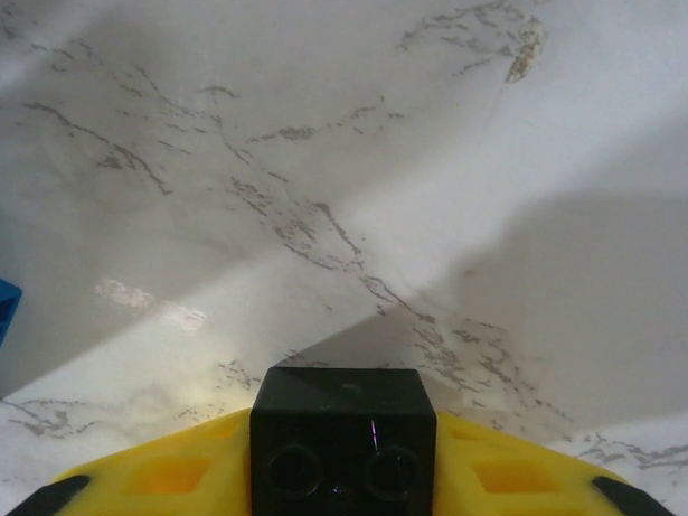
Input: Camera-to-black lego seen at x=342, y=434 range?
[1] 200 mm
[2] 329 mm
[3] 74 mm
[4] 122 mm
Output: [3]
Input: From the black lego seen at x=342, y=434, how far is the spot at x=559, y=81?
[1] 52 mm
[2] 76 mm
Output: [2]
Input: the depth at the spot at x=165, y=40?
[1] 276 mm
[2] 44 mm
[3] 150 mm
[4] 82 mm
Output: [4]
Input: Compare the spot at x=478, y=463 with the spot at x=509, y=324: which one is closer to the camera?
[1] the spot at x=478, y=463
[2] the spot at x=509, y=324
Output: [1]
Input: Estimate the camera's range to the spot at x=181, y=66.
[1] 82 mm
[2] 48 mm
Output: [1]
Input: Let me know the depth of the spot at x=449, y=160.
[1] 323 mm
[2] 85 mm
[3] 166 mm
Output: [2]
